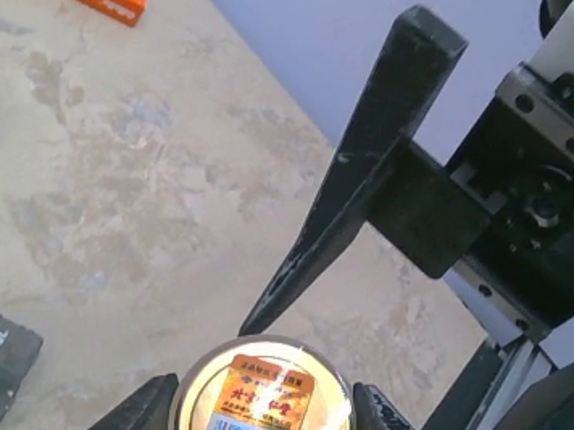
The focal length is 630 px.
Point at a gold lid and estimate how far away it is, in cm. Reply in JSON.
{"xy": [262, 414], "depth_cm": 12.8}
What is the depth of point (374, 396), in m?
0.137
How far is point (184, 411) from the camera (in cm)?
12.8
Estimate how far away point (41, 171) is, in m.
0.415
